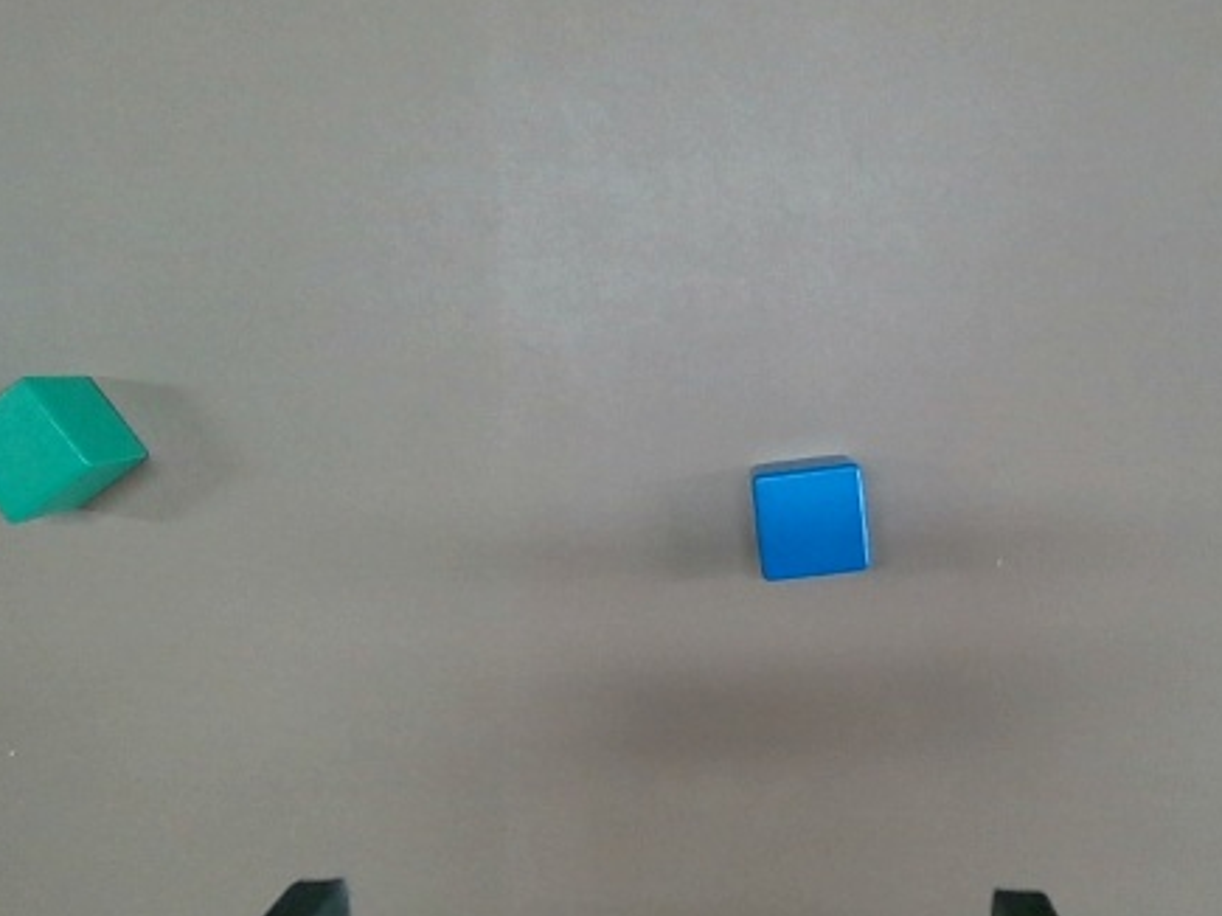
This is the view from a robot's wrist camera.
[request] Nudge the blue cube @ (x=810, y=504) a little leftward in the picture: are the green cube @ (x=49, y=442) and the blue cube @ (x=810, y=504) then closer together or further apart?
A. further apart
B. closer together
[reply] B
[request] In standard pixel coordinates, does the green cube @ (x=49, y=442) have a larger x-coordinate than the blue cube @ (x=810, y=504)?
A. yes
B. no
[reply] B
